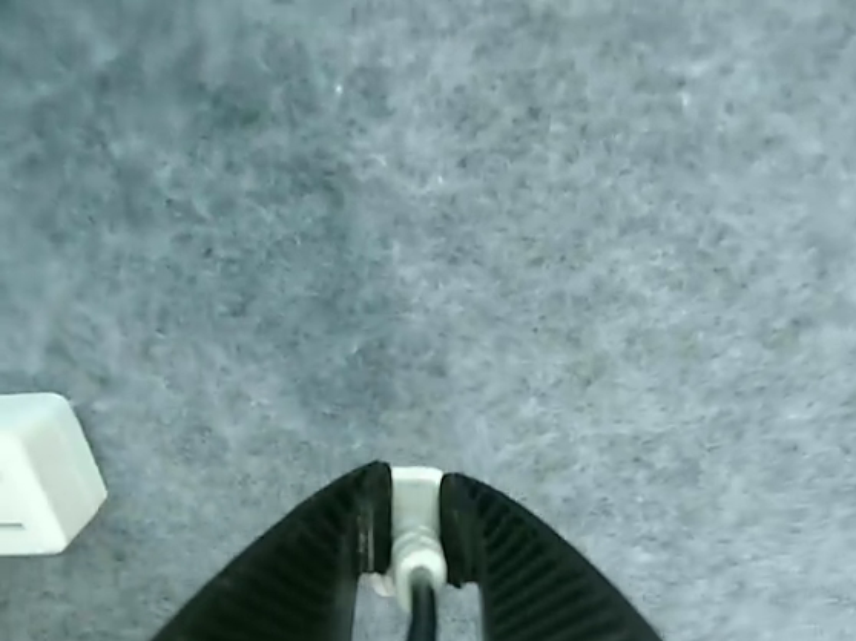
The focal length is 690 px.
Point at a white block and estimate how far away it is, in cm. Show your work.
Location: (39, 477)
Opposite edges: (53, 393), (53, 552)
Apparent size = 552 - 393 = 159 px
True size ~ 4.2 cm
Depth = focal length * true size / apparent size = 690 * 4.2 / 159 = 18.2 cm
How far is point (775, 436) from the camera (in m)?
0.177
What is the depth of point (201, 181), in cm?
15.8
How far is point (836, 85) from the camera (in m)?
0.141
